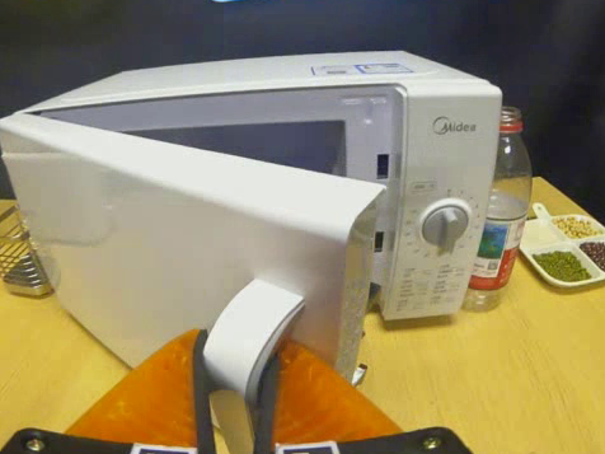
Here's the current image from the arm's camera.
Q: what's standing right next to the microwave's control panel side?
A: a clear bottle with a red cap is standing next to it.
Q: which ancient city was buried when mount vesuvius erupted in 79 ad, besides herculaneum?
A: pompeii
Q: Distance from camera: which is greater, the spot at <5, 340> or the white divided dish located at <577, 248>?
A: white divided dish located at <577, 248>
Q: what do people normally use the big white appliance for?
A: it's a microwave, normally used for heating up or cooking food.
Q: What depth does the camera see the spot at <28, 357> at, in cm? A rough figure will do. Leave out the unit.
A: 33
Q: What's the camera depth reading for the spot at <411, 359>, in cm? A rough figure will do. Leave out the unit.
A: 35
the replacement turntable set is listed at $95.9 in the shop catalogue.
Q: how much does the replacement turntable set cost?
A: the replacement turntable set costs $95.9.
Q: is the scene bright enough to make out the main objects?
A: yes, it's lit well enough to see the main objects clearly.
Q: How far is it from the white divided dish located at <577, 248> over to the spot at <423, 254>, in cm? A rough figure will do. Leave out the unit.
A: 28
